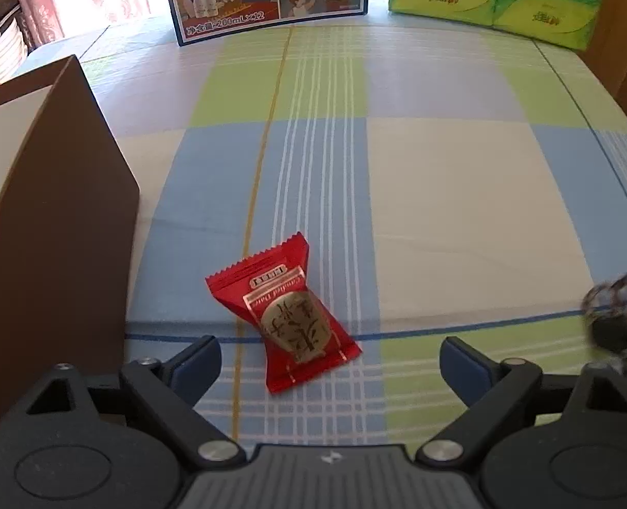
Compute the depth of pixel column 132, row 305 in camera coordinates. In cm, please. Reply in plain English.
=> From the lens, pixel column 132, row 305 is about 21 cm away.
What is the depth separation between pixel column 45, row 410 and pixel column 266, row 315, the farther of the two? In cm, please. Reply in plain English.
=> Measured from the camera, pixel column 266, row 315 sits behind pixel column 45, row 410 by 10 cm.
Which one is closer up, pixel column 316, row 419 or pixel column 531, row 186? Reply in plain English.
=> In the comparison between pixel column 316, row 419 and pixel column 531, row 186, the closer to the camera is pixel column 316, row 419.
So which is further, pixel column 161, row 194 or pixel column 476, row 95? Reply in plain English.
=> From the camera's viewpoint, the farther of pixel column 161, row 194 and pixel column 476, row 95 is pixel column 476, row 95.
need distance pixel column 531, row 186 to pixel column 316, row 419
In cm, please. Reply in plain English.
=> Pixel column 316, row 419 lies at a distance from pixel column 531, row 186 of about 21 cm.
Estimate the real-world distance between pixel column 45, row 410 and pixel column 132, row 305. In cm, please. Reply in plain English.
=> Pixel column 45, row 410 and pixel column 132, row 305 sit about 14 cm from each other.
